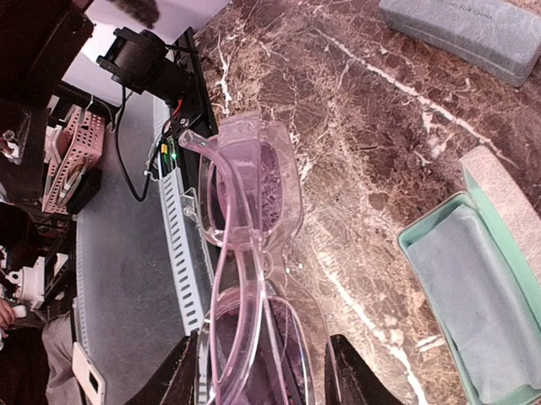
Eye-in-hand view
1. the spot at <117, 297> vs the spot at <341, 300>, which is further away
the spot at <117, 297>
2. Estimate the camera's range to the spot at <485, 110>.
about 0.181 m
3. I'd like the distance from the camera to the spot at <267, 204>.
about 0.107 m
